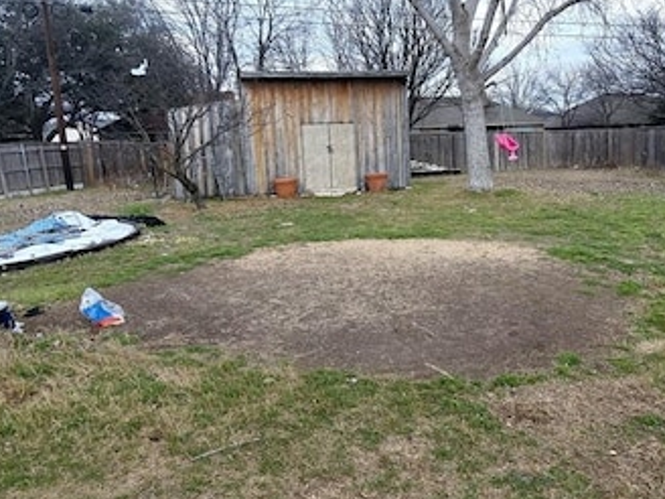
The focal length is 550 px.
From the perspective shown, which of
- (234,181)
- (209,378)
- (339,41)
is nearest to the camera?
(209,378)

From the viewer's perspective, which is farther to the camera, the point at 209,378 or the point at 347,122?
the point at 347,122

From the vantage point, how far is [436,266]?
4915 mm

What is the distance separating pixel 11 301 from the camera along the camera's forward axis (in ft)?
15.2

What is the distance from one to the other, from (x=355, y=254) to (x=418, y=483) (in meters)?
3.56

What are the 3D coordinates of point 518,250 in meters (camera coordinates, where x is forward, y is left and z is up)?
(5.49, -1.92, 0.00)

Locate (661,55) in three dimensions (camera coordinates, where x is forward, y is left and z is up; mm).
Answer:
(19641, -12713, 7459)

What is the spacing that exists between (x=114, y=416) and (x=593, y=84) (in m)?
29.7

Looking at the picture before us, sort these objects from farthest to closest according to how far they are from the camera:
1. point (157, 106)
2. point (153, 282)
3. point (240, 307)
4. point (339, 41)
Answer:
1. point (339, 41)
2. point (157, 106)
3. point (153, 282)
4. point (240, 307)

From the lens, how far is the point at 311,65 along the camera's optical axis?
2167 cm

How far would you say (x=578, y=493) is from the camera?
192cm

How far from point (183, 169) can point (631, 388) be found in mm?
9148

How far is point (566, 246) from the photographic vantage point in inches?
221

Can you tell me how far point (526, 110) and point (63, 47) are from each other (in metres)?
26.1

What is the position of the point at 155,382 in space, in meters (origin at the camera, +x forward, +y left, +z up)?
(2.99, 0.91, -0.68)

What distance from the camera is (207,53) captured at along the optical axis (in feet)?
62.3

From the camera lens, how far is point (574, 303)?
12.7 ft

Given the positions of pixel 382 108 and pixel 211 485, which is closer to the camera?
pixel 211 485

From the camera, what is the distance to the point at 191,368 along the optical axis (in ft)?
10.4

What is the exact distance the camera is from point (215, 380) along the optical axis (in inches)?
118

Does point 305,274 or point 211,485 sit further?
point 305,274

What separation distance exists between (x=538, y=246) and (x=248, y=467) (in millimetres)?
4351

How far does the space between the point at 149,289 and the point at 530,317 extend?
122 inches
